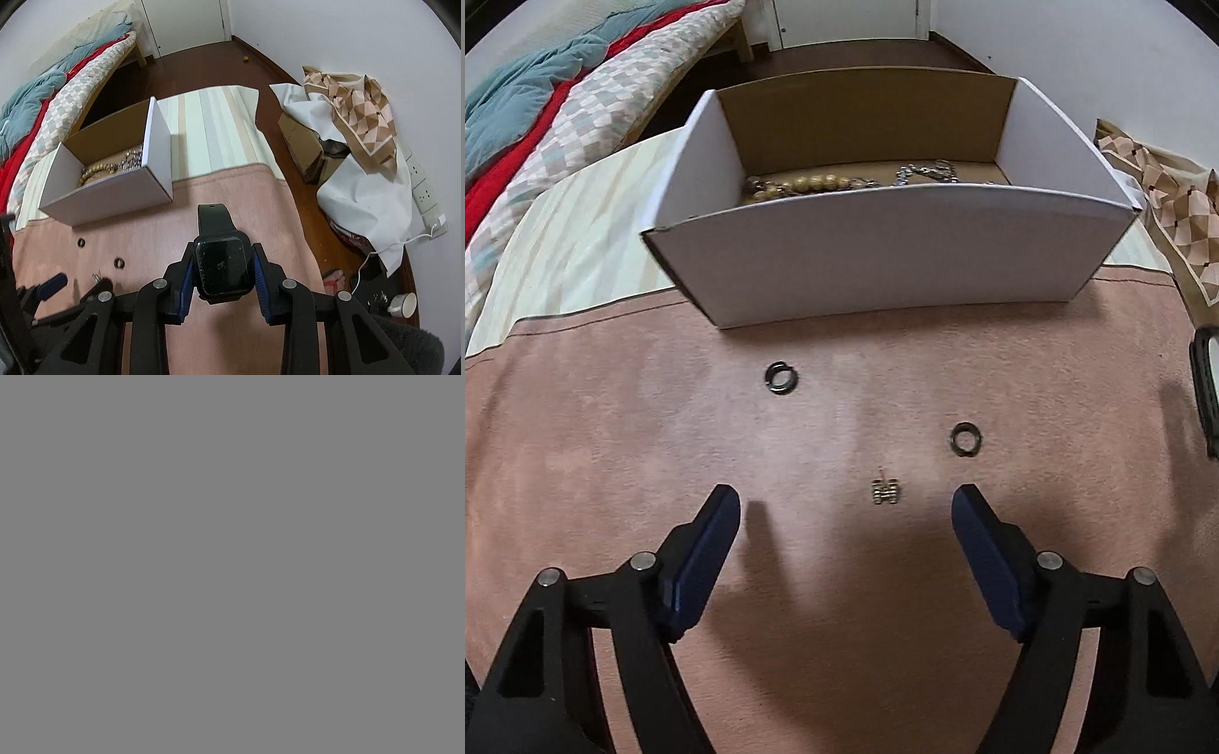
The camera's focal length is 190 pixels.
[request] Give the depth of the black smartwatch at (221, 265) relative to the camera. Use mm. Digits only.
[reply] 95
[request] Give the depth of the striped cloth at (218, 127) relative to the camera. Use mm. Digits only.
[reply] 263
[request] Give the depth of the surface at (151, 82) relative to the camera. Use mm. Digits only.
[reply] 1324
